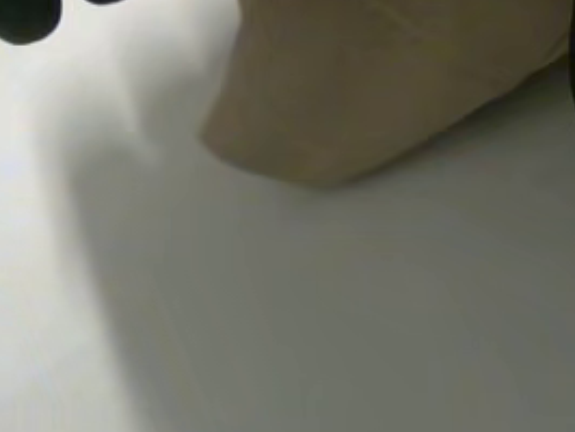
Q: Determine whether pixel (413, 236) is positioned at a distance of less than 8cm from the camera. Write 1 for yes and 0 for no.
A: 0
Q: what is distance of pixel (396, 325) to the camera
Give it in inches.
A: approx. 4.8in
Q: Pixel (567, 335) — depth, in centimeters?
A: approx. 11.1cm
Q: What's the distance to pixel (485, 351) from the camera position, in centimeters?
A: approx. 11.4cm
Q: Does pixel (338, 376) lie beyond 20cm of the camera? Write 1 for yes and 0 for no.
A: 0
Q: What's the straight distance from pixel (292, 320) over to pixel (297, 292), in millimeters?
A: approx. 5mm
